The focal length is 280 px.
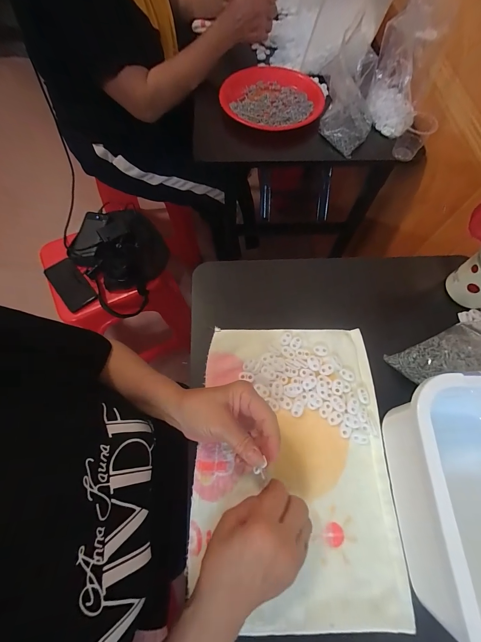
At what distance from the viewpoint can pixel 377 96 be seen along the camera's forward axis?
653mm

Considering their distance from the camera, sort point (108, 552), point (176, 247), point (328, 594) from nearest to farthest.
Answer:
point (108, 552)
point (328, 594)
point (176, 247)

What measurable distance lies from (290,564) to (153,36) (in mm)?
1152

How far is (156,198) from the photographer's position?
95.2cm

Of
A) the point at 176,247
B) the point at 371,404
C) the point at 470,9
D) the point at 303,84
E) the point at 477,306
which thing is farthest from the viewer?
the point at 176,247

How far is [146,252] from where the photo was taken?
2.470ft

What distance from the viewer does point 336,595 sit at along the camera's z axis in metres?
0.302

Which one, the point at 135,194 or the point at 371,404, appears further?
the point at 135,194

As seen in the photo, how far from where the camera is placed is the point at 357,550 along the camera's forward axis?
31.6cm

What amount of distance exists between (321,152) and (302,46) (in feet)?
1.042

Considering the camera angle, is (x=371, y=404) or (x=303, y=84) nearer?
(x=371, y=404)

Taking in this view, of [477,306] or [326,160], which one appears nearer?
[477,306]

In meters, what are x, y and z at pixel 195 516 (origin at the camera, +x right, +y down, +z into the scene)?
(-0.053, 0.230, 0.328)

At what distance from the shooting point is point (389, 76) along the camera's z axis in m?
0.599

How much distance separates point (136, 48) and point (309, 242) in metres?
0.788

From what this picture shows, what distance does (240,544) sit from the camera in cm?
25.4

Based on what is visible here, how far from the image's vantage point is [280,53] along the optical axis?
757 mm

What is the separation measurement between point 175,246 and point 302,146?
2.923 ft

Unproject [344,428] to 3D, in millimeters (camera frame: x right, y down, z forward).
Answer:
(136, 141, 365)

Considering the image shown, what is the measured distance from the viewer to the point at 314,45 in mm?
651

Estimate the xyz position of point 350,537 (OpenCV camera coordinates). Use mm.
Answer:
(127, 249, 321)

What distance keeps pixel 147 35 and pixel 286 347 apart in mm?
955

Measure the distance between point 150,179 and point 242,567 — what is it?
3.058 ft
